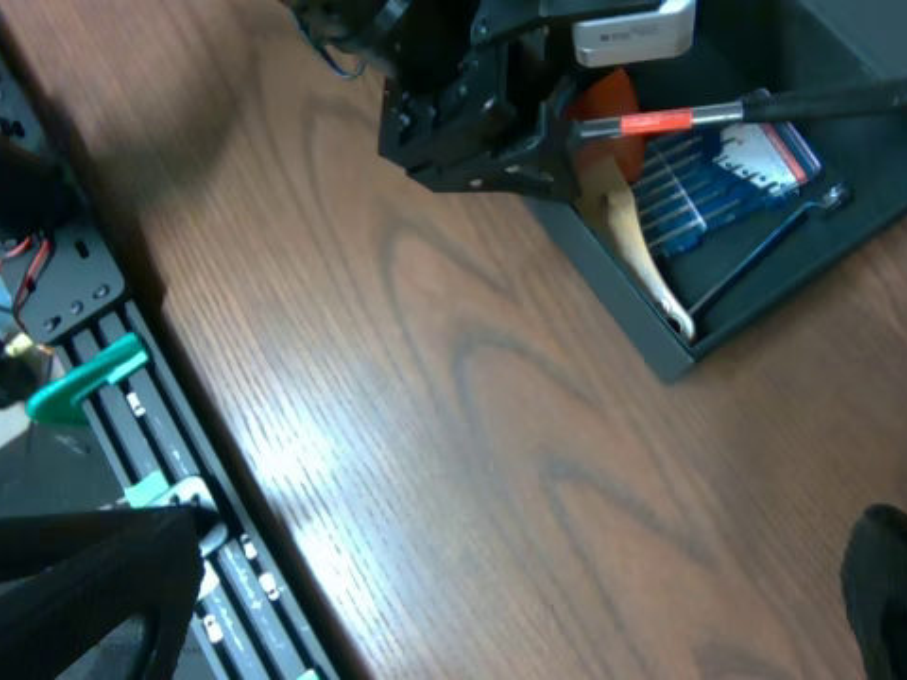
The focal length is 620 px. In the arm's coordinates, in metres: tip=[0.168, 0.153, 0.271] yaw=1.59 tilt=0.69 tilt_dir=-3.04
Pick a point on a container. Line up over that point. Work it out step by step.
Container: at (872, 167)
Going straight down, the gripper lands at: (523, 517)
Offset right in the image ~ 0.213 m
Offset up in the image ~ 0.205 m
Image right, in the arm's axes = (cos(yaw), sin(yaw)) = (cos(1.59), sin(1.59)) = (-0.019, 1.000)
Image up, in the arm's axes = (-sin(yaw), cos(yaw)) = (-1.000, -0.019)
Move = offset right * image right + offset up * image up = 0.213 * (-0.019, 1.000) + 0.205 * (-1.000, -0.019) = (-0.209, 0.209) m
Target = tip + move = (0.168, 0.153) + (-0.209, 0.209) = (-0.041, 0.362) m
Distance to move = sqrt((-0.209)**2 + 0.209**2) = 0.296 m
Lined up to begin with (within 0.02 m)? 0.296 >= 0.02, so no
